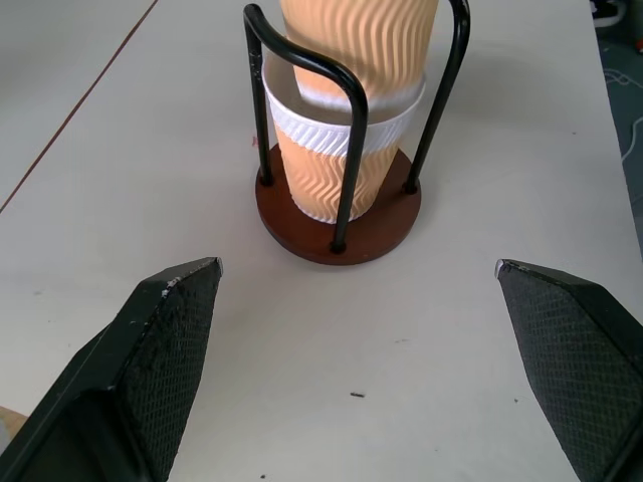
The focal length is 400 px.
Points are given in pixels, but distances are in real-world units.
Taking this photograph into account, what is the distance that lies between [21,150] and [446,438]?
30.9 cm

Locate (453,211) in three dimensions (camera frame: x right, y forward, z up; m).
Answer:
(0.083, 0.247, 0.019)

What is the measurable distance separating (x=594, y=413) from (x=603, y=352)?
1.1cm

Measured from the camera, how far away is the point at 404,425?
0.189 meters

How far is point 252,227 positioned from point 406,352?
11.3cm

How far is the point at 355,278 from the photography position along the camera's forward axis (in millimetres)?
224

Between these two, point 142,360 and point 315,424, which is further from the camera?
point 315,424

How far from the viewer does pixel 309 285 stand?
0.727 feet

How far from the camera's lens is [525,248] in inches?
9.27

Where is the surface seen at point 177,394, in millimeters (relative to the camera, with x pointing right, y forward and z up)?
(-26, 72, -28)

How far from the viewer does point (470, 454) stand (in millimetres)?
183

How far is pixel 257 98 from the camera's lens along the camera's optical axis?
189mm

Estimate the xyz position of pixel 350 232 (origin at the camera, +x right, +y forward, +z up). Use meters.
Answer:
(0.017, 0.227, 0.006)

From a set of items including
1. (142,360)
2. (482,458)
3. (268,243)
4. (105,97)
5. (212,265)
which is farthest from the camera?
(105,97)

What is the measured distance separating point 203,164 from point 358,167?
13.0cm

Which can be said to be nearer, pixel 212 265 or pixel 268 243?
pixel 212 265

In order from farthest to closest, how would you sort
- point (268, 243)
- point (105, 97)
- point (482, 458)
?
point (105, 97), point (268, 243), point (482, 458)

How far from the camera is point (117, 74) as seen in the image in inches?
11.65

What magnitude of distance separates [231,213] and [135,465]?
0.621ft

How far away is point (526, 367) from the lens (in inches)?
3.55

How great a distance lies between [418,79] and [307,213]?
9.7 centimetres

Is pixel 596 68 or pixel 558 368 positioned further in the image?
pixel 596 68

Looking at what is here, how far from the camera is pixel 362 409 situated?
0.192 metres
